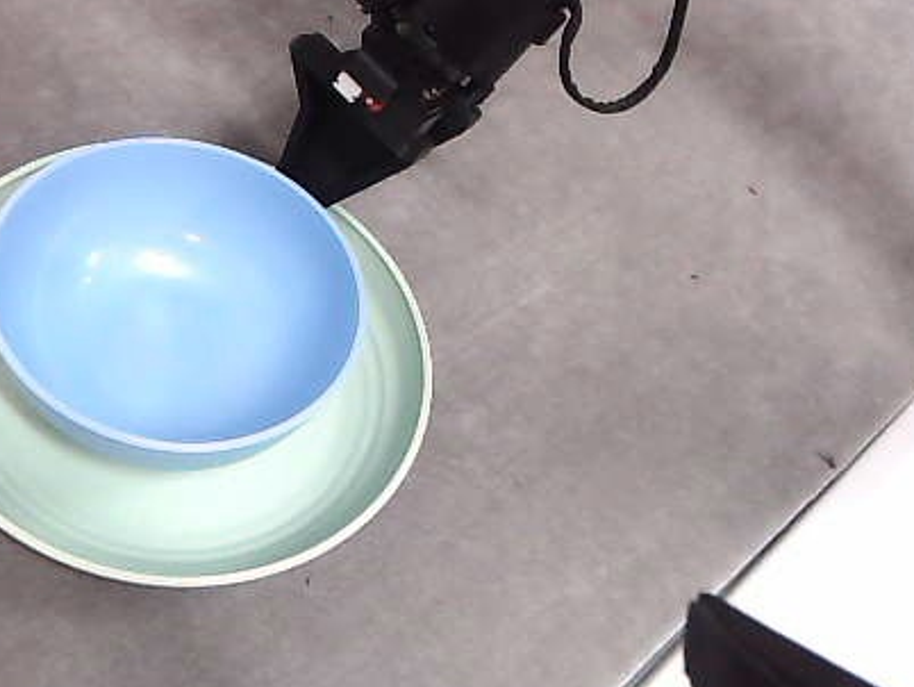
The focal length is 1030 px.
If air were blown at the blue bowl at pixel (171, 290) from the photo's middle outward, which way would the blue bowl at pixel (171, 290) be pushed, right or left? left
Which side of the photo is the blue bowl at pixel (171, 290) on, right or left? left
